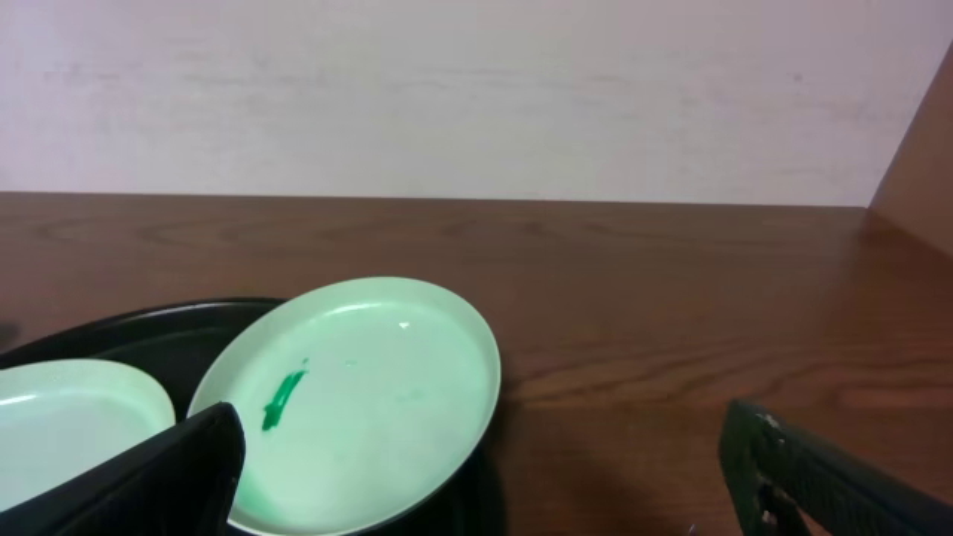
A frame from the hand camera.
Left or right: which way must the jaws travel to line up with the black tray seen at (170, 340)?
left
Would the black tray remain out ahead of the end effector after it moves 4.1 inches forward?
yes
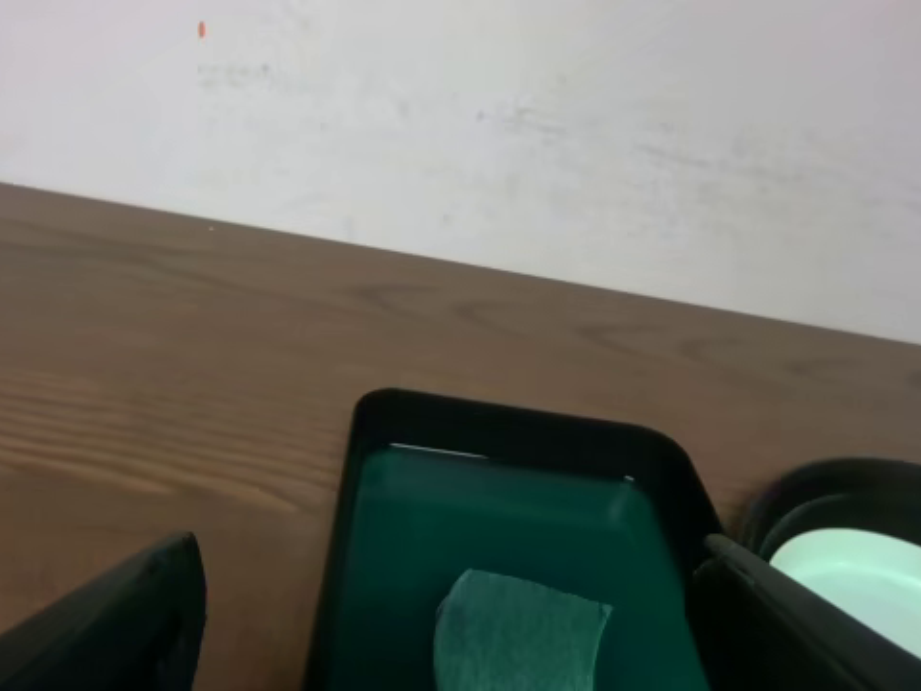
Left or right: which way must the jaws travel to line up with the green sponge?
right
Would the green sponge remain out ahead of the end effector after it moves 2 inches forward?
yes
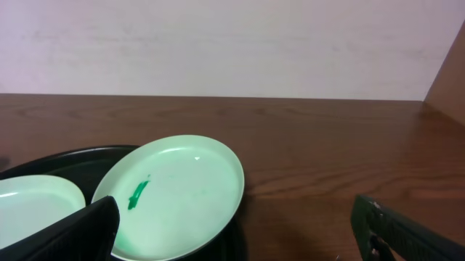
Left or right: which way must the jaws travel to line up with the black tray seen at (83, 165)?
left
